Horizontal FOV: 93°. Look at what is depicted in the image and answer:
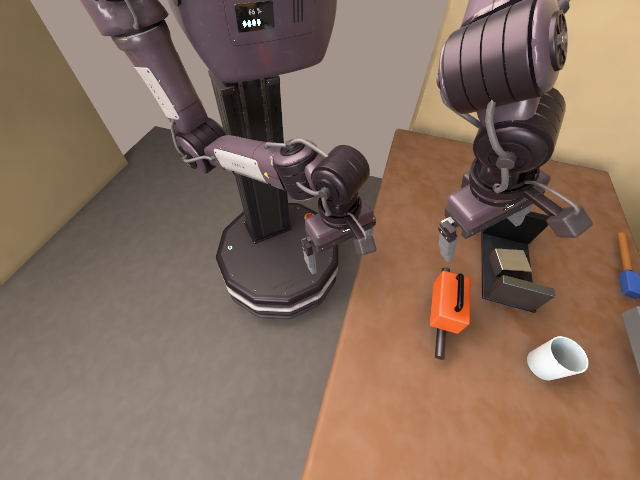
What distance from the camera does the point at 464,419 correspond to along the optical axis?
0.48 meters

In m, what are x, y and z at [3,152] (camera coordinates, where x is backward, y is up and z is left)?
(-1.295, 0.373, 1.348)

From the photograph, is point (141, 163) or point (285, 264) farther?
point (141, 163)

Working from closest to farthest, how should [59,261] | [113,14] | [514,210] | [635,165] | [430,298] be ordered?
[514,210] < [113,14] < [430,298] < [635,165] < [59,261]

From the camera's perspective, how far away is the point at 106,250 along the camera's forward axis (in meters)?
1.55

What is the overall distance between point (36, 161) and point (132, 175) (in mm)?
481

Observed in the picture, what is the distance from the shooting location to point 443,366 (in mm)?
524

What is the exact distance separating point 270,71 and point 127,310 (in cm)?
127.3

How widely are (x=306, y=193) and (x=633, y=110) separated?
854 millimetres

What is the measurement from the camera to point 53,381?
1.19 m

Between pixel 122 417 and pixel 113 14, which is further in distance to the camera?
pixel 122 417

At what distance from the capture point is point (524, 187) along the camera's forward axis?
0.33 metres

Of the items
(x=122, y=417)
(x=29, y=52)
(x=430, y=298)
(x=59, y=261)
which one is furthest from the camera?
(x=59, y=261)

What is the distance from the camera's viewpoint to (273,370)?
124.2cm

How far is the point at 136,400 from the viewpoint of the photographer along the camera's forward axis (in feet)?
3.81

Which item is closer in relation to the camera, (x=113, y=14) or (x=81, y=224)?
(x=113, y=14)

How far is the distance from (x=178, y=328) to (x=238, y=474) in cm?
60.9

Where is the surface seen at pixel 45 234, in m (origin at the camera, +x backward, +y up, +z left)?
(-1.553, 0.028, 1.401)

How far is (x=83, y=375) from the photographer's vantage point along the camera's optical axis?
120.7 centimetres

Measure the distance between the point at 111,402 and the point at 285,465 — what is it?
69.9 centimetres

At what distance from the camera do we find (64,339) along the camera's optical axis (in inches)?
50.61

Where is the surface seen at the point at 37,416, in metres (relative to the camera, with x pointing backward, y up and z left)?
(-1.121, -0.650, 1.041)

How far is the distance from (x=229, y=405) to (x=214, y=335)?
0.29 meters
